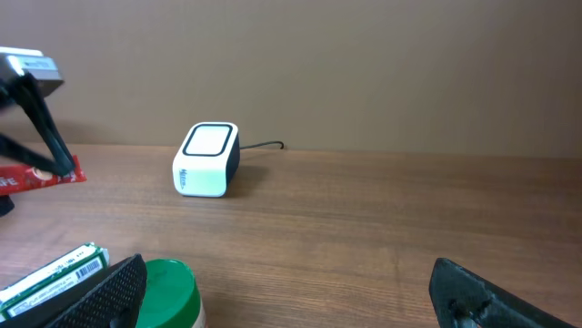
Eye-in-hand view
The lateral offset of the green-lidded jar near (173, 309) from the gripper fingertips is 79 mm to the left.
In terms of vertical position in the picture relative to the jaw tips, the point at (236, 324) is further down.
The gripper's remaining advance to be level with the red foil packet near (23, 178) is 174 mm.
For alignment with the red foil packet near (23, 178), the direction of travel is left.
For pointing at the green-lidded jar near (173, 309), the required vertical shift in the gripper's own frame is down.
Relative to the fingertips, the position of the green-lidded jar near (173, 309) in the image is lower.
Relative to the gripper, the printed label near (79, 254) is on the left.
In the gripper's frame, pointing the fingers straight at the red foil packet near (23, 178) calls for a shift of 254 mm to the left and 57 mm down.
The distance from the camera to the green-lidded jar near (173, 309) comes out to 200 mm.
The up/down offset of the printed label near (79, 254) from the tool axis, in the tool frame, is 157 mm down.
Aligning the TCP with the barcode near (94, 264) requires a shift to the left.
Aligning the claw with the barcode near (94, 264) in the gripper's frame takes 219 mm to the left and 168 mm down.
